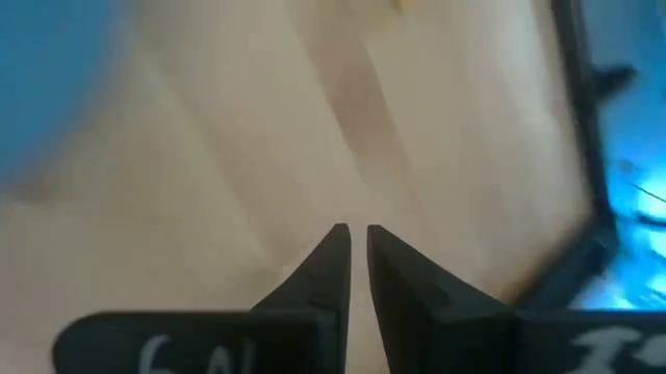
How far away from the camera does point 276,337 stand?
3.6cm

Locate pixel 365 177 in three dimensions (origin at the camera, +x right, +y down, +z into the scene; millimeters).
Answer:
(25, -8, 275)

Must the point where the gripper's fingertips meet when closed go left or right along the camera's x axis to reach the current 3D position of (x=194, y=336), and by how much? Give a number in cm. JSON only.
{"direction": "left", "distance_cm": 2.5}

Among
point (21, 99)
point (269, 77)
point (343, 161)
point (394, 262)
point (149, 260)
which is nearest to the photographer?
point (394, 262)

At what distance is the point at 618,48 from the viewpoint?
38.3cm

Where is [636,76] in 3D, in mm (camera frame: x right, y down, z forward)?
(352, -130, 394)

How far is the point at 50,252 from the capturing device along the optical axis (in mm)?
187

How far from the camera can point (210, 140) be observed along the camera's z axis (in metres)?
0.22

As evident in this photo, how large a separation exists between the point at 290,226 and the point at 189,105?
10.6cm

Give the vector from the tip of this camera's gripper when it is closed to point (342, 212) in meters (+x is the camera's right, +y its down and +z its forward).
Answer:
(-0.004, 0.001, 0.159)

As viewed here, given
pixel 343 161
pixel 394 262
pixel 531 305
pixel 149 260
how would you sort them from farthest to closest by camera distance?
pixel 531 305 → pixel 343 161 → pixel 149 260 → pixel 394 262

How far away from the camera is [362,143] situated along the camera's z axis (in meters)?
0.27

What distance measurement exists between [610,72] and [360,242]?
17.56 inches

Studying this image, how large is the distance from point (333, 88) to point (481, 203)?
0.626ft

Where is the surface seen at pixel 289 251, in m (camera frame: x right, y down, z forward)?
(-0.033, 0.048, 0.251)

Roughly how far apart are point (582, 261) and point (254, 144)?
41.3cm

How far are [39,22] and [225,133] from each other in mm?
106

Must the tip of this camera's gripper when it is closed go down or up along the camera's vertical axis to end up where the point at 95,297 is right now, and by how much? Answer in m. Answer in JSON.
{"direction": "down", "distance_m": 0.047}

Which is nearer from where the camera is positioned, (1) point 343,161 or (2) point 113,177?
(2) point 113,177

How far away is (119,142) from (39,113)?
3.9cm

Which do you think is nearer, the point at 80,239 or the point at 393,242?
the point at 393,242

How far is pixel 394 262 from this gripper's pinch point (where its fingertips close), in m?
0.03

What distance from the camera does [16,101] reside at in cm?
17.4

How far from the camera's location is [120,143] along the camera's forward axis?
19.7 centimetres

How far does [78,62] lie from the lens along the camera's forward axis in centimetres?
18.4

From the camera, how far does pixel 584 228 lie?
1.397 feet

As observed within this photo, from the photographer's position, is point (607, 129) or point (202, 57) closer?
point (202, 57)
